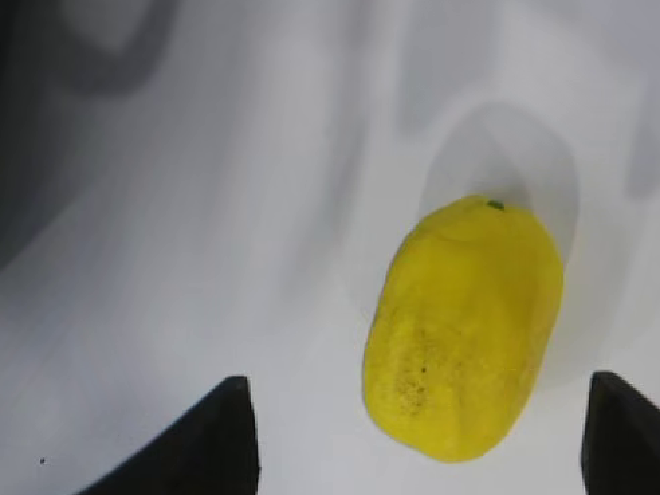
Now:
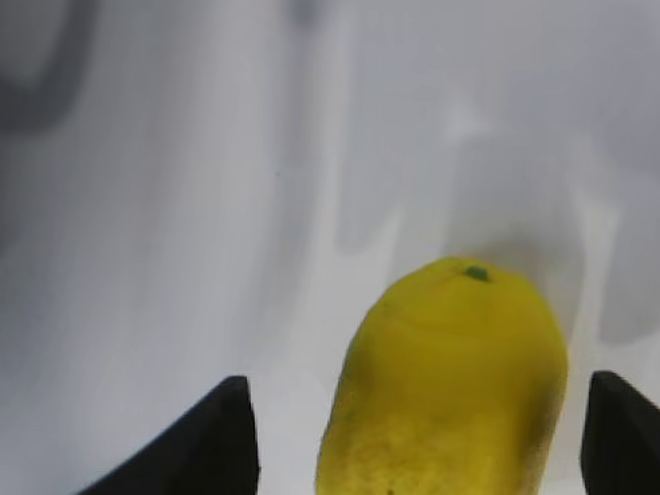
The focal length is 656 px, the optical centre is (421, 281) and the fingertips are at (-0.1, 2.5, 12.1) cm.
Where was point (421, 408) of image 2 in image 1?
[450, 302]
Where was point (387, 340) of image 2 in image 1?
[424, 251]
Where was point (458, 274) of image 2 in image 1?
[480, 205]
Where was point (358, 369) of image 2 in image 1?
[401, 275]
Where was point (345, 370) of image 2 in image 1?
[389, 279]
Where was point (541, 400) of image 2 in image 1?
[543, 300]
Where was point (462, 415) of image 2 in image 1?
[482, 307]
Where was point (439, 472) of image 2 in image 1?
[463, 352]
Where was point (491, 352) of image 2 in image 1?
[507, 259]
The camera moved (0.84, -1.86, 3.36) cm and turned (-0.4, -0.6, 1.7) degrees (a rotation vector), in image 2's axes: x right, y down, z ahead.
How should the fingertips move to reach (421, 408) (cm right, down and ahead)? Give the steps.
Match in image 1: (450, 302)
Lens distortion: small
With the camera's turn undone = (450, 302) rotated by (0.4, 0.6, -1.7) degrees = (457, 296)
Parallax in y = 296 - 408 = -112 px
Pixels from centre = 296 - 281 = 15 px
Depth = (focal length * move down - pixels from centre * move ahead) / parallax = (656 * (-1.86) - 15 * 3.36) / (-112) = (-1220.16 - 50.4) / (-112) = -1270.56 / (-112) = 11.3 cm
Right of the camera = (x - centre x) * depth / focal length = (421 - 421) * 11.3 / 656 = 0.0 cm
Down from the camera = (y - centre y) * depth / focal length = (408 - 281) * 11.3 / 656 = 2.2 cm
From the fingertips = (right, down, depth) - fingertips = (0.0, 2.2, 11.3) - (-0.1, 2.5, 12.1) = (0.1, -0.3, -0.8) cm
Is that point where the fingertips would close? yes
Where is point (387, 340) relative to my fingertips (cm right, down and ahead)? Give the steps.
Match in image 1: (424, 251)
Lens distortion: small
With the camera's turn undone = (424, 251) rotated by (0.4, 0.6, -1.7) degrees = (430, 246)
Parallax in y = 246 - 340 = -94 px
Pixels from centre = 246 - 281 = -35 px
Depth = (focal length * move down - pixels from centre * move ahead) / parallax = (656 * (-1.86) - (-35) * 3.36) / (-94) = (-1220.16 - (-117.6)) / (-94) = -1102.56 / (-94) = 11.7 cm
Right of the camera = (x - centre x) * depth / focal length = (387 - 421) * 11.7 / 656 = -0.6 cm
Down from the camera = (y - centre y) * depth / focal length = (340 - 281) * 11.7 / 656 = 1.1 cm
From the fingertips = (right, down, depth) - fingertips = (-0.6, 1.1, 11.7) - (-0.1, 2.5, 12.1) = (-0.5, -1.4, -0.4) cm
Is that point where the fingertips would close? maybe
